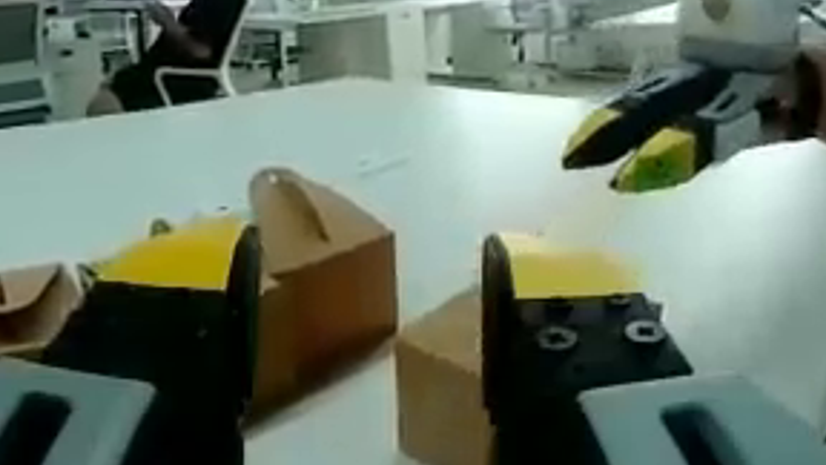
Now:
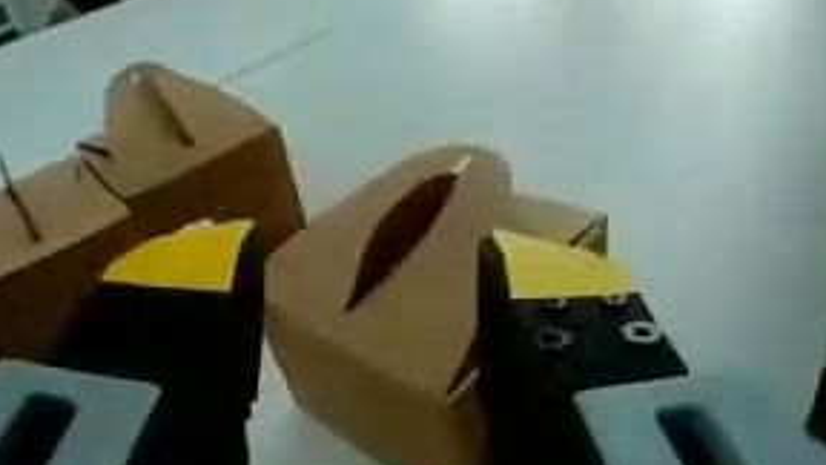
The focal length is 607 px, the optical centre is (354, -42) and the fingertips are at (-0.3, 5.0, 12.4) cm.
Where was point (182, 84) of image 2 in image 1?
[316, 189]
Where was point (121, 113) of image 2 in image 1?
[268, 205]
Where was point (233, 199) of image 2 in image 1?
[352, 288]
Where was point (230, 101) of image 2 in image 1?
[356, 209]
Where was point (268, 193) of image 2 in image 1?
[379, 287]
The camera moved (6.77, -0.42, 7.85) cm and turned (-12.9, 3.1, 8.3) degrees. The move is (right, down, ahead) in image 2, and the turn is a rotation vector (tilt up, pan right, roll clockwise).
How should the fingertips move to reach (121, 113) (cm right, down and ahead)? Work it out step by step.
Match in image 1: (268, 205)
Lens distortion: too large to triangulate
Depth ≈ 31.4 cm
Right of the camera ≈ -13.0 cm
Down from the camera ≈ 8.7 cm
From the fingertips = (right, down, depth) − fingertips = (-13.0, 8.7, 31.4) − (-0.3, 5.0, 12.4) = (-12.7, 3.7, 19.0) cm
If I closed now, would that point be between the fingertips? no
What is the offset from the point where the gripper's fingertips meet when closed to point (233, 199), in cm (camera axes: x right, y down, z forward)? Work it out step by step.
Match in image 1: (352, 288)
Lens distortion: too large to triangulate
Depth ≈ 30.4 cm
Right of the camera ≈ -6.5 cm
Down from the camera ≈ 13.0 cm
From the fingertips = (right, down, depth) − fingertips = (-6.5, 13.0, 30.4) − (-0.3, 5.0, 12.4) = (-6.2, 8.0, 18.0) cm
If I closed now, would that point be between the fingertips? no
